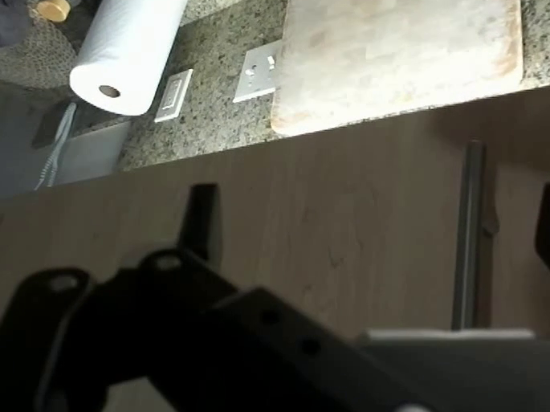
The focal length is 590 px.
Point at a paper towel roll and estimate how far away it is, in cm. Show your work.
Location: (128, 41)
Endpoints: (96, 17), (170, 49)
Size in the image = √((170 - 96)² + (49 - 17)²) = 81 px
Physical size ≈ 14.9 cm
Depth = focal length · physical size / size in the image = 590 · 14.9 / 81 = 108.5 cm
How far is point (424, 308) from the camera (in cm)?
31.6
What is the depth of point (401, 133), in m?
0.39
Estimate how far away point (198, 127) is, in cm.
110.9
